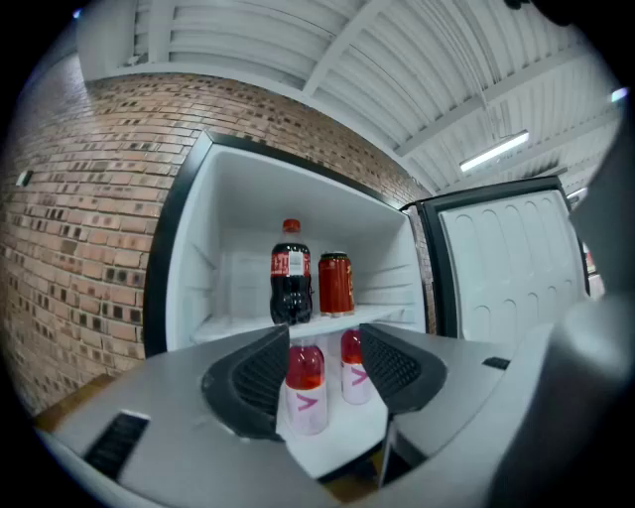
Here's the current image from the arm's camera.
The distance of the spot at [219, 284] from the pink bottle seen at [305, 383] is about 23cm.
The distance of the spot at [246, 196] from the spot at [331, 328] is about 23cm.
The distance of the spot at [309, 275] from the spot at [297, 124] is about 103cm.
The distance of the spot at [216, 333] from the spot at [324, 203] is about 24cm.
Of the pink bottle seen at [305, 383] and the spot at [324, 203], the one nearer the lens is the pink bottle seen at [305, 383].
Comparing the spot at [297, 124] with the spot at [219, 284], the nearer to the camera is the spot at [219, 284].
